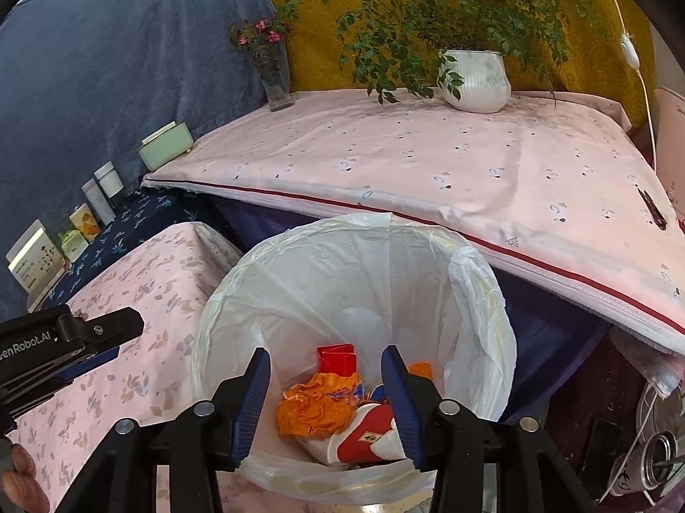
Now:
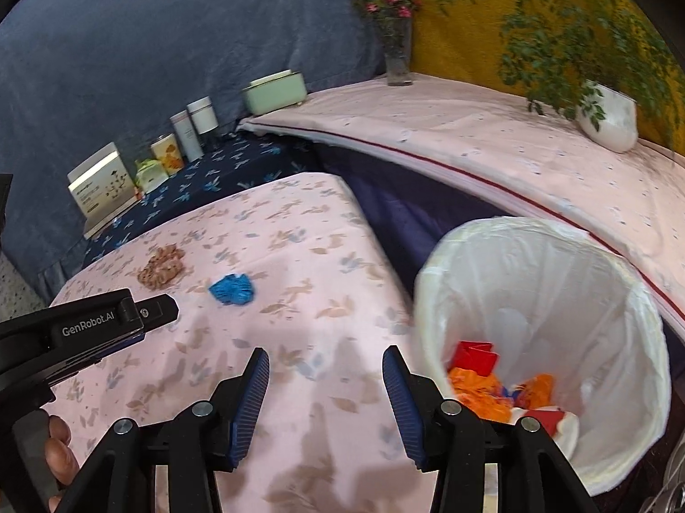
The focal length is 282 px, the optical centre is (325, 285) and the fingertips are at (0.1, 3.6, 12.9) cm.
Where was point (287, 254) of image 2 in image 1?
[141, 304]
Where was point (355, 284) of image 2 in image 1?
[171, 320]
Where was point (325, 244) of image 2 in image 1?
[162, 291]
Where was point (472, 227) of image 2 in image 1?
[261, 248]
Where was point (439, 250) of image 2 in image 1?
[227, 277]
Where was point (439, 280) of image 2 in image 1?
[220, 305]
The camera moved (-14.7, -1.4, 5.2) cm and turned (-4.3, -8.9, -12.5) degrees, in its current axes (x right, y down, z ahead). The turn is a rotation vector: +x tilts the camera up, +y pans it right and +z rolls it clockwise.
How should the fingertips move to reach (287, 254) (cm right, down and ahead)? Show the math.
Same point in image 1: (141, 304)
Lens distortion: too large to triangulate
Depth ≈ 29.0 cm
Right of the camera = (x - centre x) * depth / focal length = (287 - 325) * 29.0 / 282 = -3.9 cm
Down from the camera = (y - centre y) * depth / focal length = (254 - 285) * 29.0 / 282 = -3.2 cm
From the fingertips = (right, down, depth) - fingertips = (-3.9, -3.2, 29.0) - (0.1, 3.6, 12.9) = (-4.0, -6.8, 16.1) cm
If I closed now, would that point be between the fingertips? no
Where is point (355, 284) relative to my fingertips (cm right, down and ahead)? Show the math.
Same point in image 1: (171, 320)
Lens distortion: too large to triangulate
Depth ≈ 23.6 cm
Right of the camera = (x - centre x) * depth / focal length = (355 - 325) * 23.6 / 282 = 2.5 cm
Down from the camera = (y - centre y) * depth / focal length = (284 - 285) * 23.6 / 282 = -0.1 cm
From the fingertips = (right, down, depth) - fingertips = (2.5, -0.1, 23.6) - (0.1, 3.6, 12.9) = (2.4, -3.7, 10.7) cm
If I closed now, would that point be between the fingertips? no
